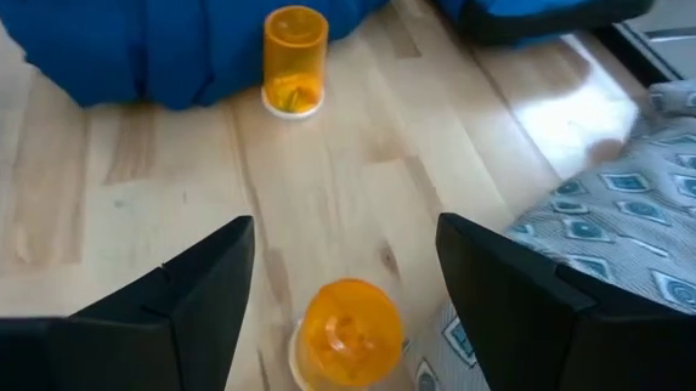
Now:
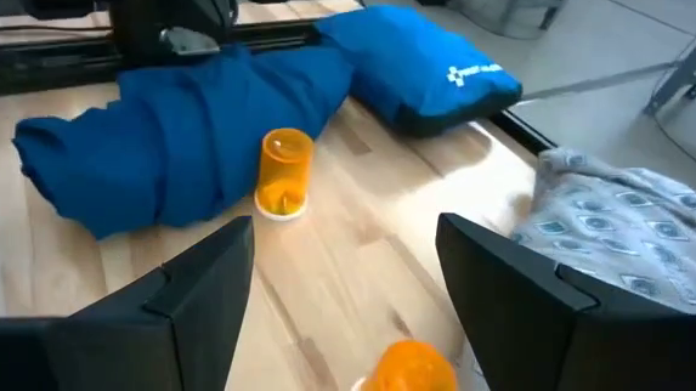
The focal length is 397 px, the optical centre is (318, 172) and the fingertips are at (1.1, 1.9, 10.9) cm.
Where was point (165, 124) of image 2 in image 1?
out of view
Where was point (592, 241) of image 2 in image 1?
[679, 210]
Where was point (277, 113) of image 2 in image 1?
out of view
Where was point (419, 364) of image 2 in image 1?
[363, 314]
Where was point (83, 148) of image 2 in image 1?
[55, 2]
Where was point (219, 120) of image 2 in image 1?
out of view
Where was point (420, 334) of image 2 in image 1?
[410, 275]
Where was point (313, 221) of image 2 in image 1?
[324, 126]
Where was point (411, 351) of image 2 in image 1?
[355, 296]
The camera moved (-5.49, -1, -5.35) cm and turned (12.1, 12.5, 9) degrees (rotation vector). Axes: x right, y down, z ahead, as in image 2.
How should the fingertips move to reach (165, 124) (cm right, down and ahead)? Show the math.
Match in image 1: out of view, so can't triangulate
Depth by eye ≈ 27.1 cm
Right of the camera = (x − centre x) × depth / focal length = (165 − 318) × 27.1 / 397 = -10.4 cm
Down from the camera = (y − centre y) × depth / focal length = (124 − 172) × 27.1 / 397 = -3.3 cm
From the fingertips = (right, down, depth) − fingertips = (-10.4, -3.3, 27.1) − (1.1, 1.9, 10.9) = (-11.5, -5.2, 16.2) cm
Between the fingers? no
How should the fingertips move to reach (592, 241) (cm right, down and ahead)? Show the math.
Match in image 1: (679, 210)
Lens distortion: small
Without the rotation = (679, 210) rotated by (-12.1, -12.5, -9) degrees = (559, 240)
Disparity in x = 559 − 592 = -33 px
Pixels from centre = 559 − 318 = 241 px
Depth = (focal length × move right − pixels from centre × move ahead) / disparity = (397 × (-5.49) − 241 × (-5.35)) / (-33) = (-2179.53 − (-1289.35)) / (-33) = -890.18 / (-33) = 27.0 cm
Right of the camera ≈ 18.9 cm
Down from the camera ≈ 4.7 cm
From the fingertips = (right, down, depth) − fingertips = (18.9, 4.7, 27.0) − (1.1, 1.9, 10.9) = (17.8, 2.8, 16.1) cm
Between the fingers? no
